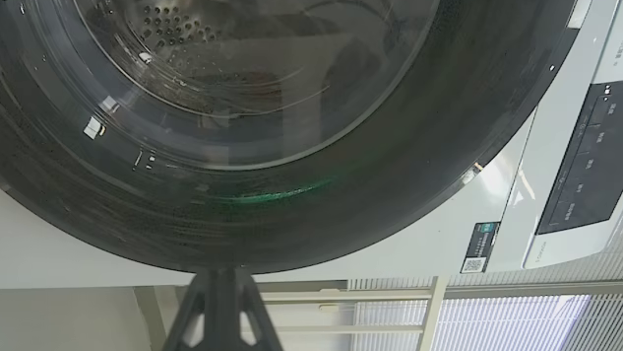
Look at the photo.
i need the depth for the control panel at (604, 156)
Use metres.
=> 0.474 metres.
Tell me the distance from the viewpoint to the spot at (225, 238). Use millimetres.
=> 413 millimetres.
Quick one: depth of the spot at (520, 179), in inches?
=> 18.4 inches.
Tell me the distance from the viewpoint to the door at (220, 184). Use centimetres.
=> 40.2 centimetres.
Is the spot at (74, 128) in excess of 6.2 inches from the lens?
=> Yes.
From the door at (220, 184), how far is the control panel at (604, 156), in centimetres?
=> 34.3 centimetres.
